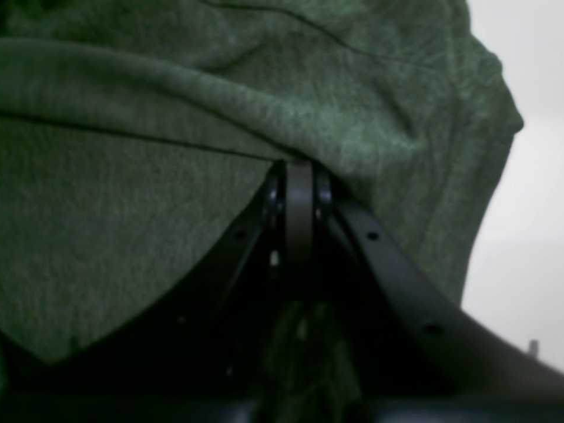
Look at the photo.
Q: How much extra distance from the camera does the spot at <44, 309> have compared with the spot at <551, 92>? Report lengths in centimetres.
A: 2.1 centimeters
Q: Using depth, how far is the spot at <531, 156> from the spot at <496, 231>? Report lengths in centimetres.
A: 2.8 centimeters
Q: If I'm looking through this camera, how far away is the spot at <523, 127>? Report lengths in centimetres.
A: 10.2 centimeters
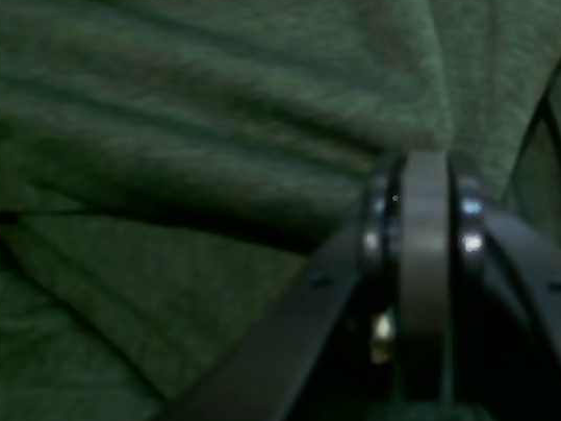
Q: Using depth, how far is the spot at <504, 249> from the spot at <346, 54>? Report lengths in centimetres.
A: 8.9 centimeters
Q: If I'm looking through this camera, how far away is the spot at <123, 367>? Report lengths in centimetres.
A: 16.9 centimeters
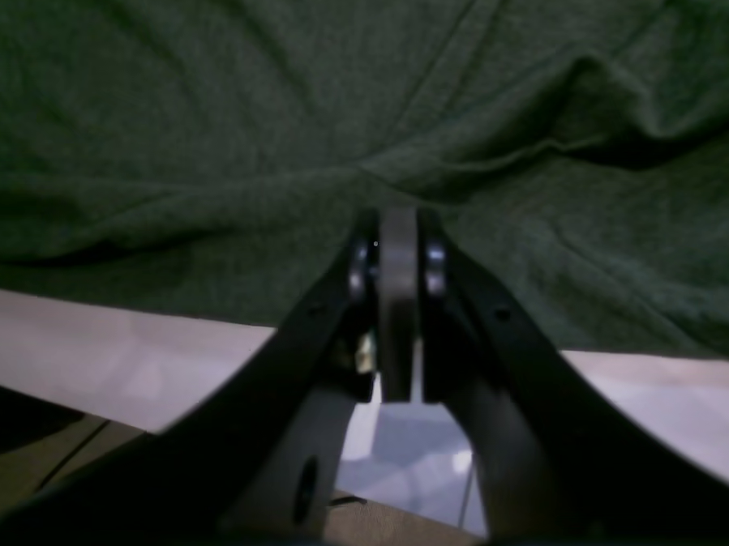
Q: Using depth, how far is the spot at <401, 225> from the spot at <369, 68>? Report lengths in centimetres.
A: 9.9 centimeters
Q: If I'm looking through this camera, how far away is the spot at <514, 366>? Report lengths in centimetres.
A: 6.7 centimeters
